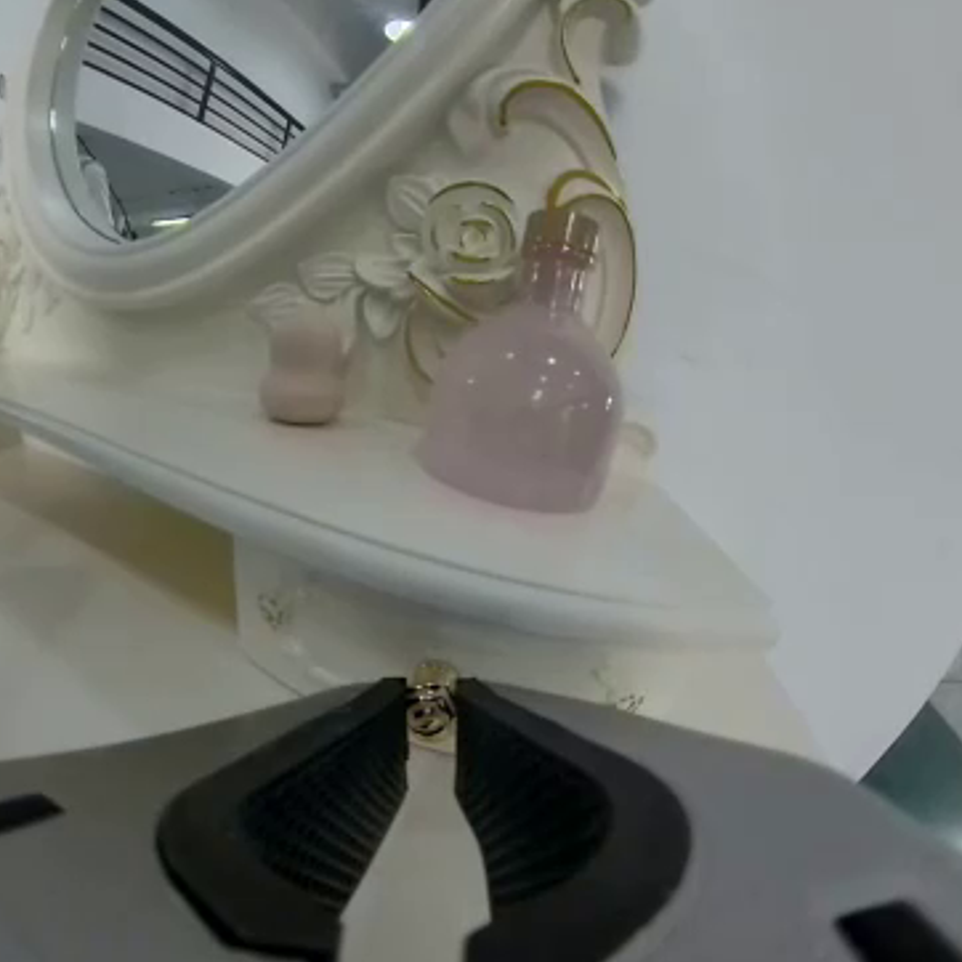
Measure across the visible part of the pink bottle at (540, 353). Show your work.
Physical size ≈ 5.9 cm
Edges: (466, 334), (615, 374)
Size in pixels = √((615 - 466)² + (374 - 334)²) = 154 px
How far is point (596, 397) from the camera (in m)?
0.13
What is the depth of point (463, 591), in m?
0.10
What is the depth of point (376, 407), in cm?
22.9
